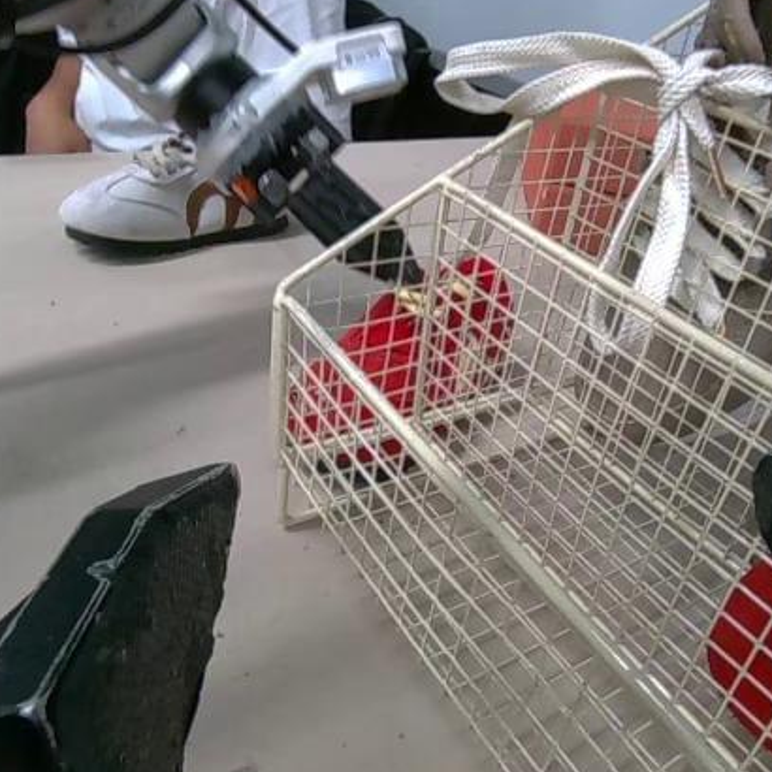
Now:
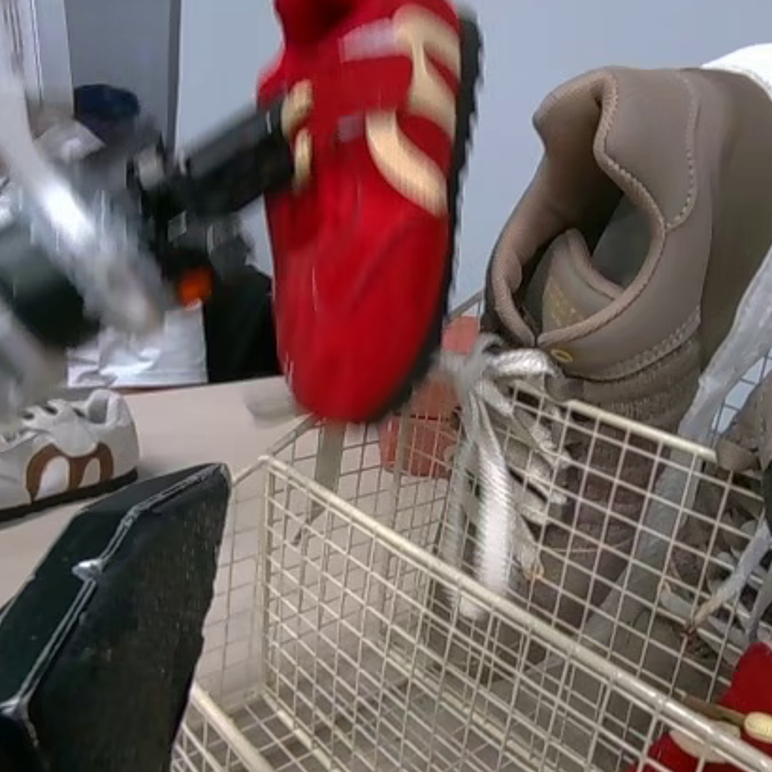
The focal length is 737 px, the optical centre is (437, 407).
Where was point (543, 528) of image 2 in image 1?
[734, 284]
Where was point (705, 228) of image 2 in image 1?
out of view
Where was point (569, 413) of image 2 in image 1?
out of view
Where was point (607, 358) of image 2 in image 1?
out of view
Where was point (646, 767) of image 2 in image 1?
out of view
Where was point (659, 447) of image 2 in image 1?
out of view
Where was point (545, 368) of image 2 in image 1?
out of view
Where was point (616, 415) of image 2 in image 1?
out of view
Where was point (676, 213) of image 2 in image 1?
out of view
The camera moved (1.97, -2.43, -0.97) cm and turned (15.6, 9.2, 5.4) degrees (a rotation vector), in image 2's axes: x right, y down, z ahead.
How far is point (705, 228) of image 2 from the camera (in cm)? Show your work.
In image 1: out of view, so can't triangulate
Depth by eye ≈ 21.7 cm
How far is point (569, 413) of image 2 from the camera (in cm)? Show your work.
In image 1: out of view, so can't triangulate
Depth by eye ≈ 26.1 cm
